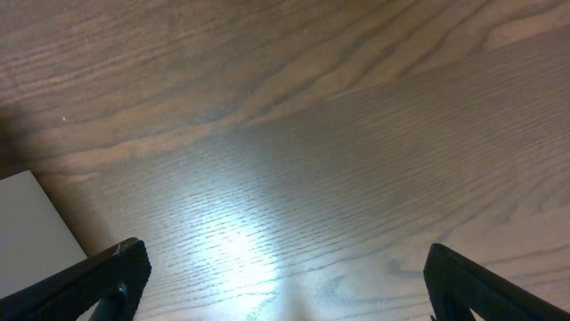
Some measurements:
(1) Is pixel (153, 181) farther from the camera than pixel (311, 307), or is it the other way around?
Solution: It would be pixel (311, 307).
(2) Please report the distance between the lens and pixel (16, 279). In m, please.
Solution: It's about 0.208 m away.
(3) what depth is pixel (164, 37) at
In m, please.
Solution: Close to 0.234 m.
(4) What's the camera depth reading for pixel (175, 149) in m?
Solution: Maybe 0.259 m.
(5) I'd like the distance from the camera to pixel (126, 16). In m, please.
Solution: The depth is 0.228 m.
